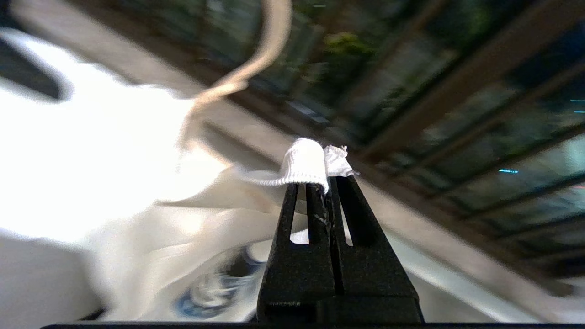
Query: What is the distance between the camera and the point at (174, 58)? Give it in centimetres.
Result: about 78.2 cm
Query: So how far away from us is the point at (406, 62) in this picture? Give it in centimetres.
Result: about 60.4 cm
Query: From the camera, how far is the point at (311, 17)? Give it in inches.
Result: about 23.4 in
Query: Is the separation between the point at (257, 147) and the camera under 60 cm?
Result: nope
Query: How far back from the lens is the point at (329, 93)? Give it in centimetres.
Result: about 73.3 cm
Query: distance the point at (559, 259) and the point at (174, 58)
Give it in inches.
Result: about 49.3 in
